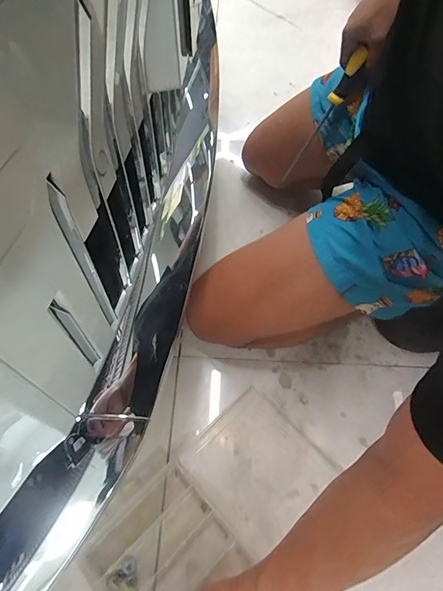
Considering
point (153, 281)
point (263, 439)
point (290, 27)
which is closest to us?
point (153, 281)

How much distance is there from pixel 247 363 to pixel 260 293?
7.65 inches

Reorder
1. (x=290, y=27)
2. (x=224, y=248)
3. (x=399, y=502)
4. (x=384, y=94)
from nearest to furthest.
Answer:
(x=399, y=502) → (x=384, y=94) → (x=224, y=248) → (x=290, y=27)

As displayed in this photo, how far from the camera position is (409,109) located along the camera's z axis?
459 millimetres

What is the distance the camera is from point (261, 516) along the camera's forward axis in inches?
21.39

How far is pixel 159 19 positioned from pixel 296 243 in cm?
30.5

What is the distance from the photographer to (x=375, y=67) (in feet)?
1.659

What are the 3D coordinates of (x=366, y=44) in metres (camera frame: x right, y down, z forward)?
(0.204, -0.351, 0.524)

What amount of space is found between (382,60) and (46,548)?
0.686 m

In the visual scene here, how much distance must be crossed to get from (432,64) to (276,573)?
0.580 m

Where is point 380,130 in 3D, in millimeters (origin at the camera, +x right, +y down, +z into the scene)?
(202, -210, 476)

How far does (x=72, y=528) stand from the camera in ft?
1.236

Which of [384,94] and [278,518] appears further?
[278,518]

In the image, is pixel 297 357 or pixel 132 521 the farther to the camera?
pixel 297 357

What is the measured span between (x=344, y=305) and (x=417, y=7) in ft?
1.180

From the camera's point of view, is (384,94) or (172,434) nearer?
(384,94)

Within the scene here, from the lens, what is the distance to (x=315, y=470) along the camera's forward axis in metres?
0.577

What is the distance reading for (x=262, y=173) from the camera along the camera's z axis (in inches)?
30.63

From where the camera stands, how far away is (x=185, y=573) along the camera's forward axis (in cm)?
50.8

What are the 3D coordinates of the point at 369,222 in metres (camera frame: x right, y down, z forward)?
(0.183, -0.090, 0.462)

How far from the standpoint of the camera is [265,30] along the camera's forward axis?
1.238 metres

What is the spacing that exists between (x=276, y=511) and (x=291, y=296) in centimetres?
31.8

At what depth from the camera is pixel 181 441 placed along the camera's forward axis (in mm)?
604
